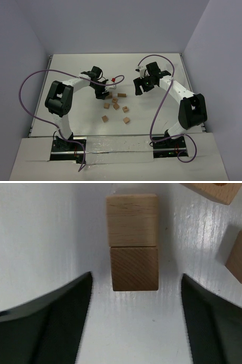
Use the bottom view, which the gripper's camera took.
Is the plain block @ (133, 221) inside 60 mm of the manipulator's finger tips?
Yes
